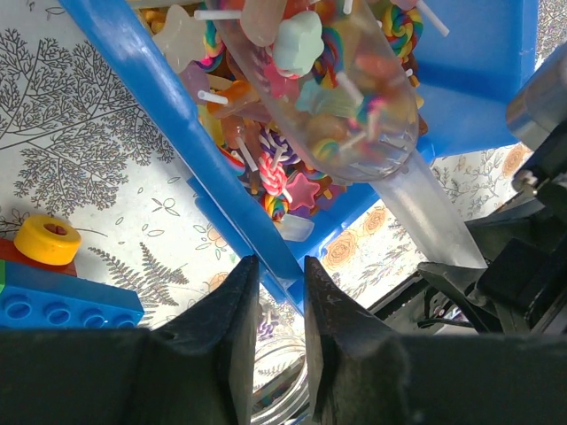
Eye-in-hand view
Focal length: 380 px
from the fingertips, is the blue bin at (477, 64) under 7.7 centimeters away no
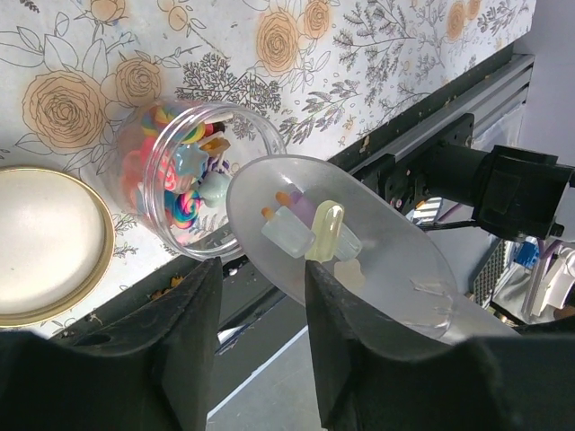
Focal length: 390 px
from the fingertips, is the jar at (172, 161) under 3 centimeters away no
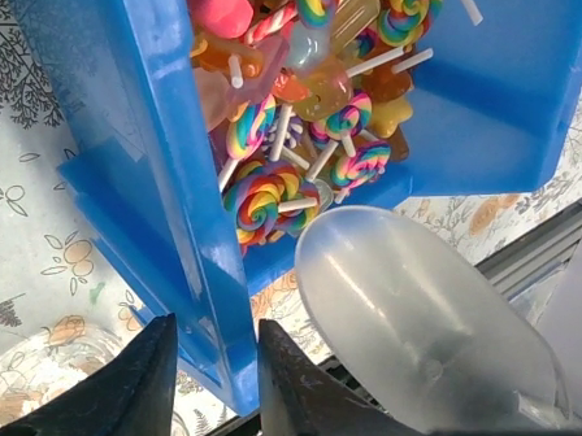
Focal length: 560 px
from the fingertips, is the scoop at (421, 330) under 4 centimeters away no
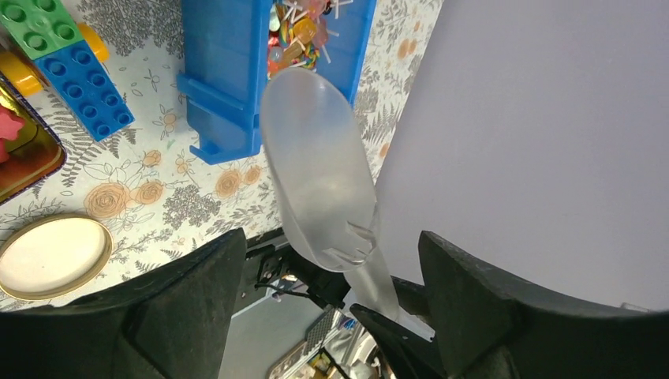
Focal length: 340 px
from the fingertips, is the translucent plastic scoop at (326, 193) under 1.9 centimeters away no
